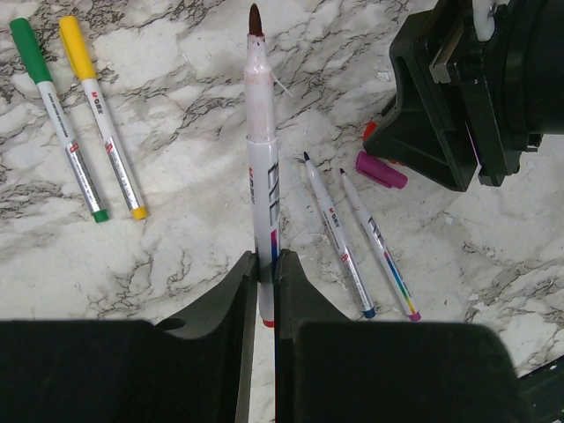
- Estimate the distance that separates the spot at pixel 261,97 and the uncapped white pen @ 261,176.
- 0.026 metres
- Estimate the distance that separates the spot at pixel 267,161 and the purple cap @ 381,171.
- 0.163 metres
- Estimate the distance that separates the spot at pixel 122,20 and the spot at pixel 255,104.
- 0.202 metres
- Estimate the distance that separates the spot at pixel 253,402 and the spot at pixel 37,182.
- 0.226 metres
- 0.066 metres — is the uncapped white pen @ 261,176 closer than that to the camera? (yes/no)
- No
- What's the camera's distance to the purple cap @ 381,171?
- 0.255 metres
